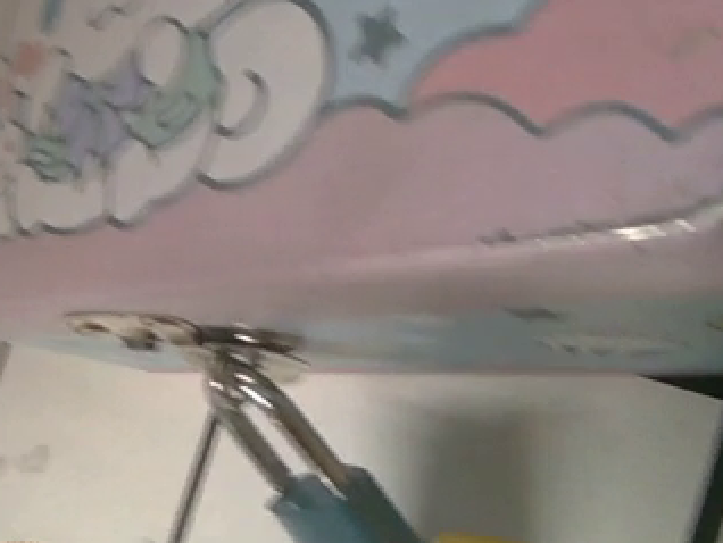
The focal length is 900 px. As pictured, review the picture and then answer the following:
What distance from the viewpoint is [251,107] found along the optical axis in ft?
0.30

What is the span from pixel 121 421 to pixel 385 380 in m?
0.08

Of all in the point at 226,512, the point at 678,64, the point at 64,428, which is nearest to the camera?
the point at 678,64

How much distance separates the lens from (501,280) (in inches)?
2.93

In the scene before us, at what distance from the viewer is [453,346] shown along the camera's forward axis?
0.390 ft

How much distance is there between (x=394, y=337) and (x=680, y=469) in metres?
0.05

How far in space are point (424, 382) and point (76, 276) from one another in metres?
0.07

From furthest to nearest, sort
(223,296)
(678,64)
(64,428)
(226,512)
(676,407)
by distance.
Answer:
(64,428)
(226,512)
(676,407)
(223,296)
(678,64)

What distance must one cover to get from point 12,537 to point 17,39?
0.506 feet

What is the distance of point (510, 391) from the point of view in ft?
0.50

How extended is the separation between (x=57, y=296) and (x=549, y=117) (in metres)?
0.07

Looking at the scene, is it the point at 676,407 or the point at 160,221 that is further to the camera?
the point at 676,407

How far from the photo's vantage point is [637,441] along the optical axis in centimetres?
13.7

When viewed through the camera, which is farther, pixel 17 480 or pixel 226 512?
pixel 17 480

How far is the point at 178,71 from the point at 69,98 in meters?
0.02

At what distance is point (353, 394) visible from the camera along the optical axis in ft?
0.56

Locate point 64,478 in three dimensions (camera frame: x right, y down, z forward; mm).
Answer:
(-76, 54, 224)

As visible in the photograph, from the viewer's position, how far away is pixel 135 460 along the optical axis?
0.21 meters

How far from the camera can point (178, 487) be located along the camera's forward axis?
0.20 meters

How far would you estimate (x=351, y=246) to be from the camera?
0.08m

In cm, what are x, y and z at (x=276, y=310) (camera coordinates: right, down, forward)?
(-0.9, 0.4, 9.4)

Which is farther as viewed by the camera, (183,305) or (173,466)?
(173,466)

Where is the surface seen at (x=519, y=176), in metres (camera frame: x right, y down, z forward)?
(0.012, -0.007, 0.069)
